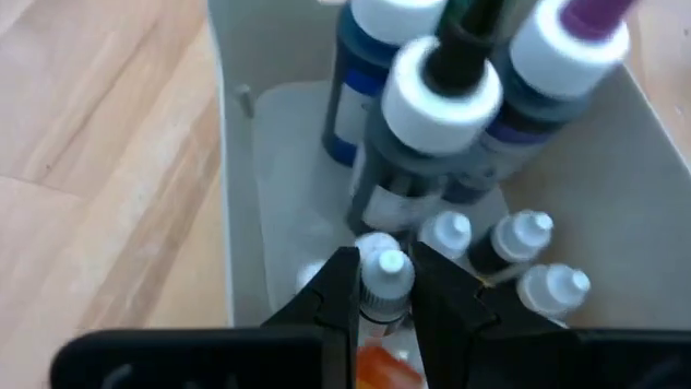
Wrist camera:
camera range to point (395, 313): 3.7 inches.
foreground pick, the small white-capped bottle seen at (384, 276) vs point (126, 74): The small white-capped bottle seen at (384, 276).
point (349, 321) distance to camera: 2.5 inches.
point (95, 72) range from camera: 6.9 inches.
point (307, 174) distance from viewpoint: 6.4 inches.
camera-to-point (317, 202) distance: 6.1 inches.
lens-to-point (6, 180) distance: 6.0 inches.
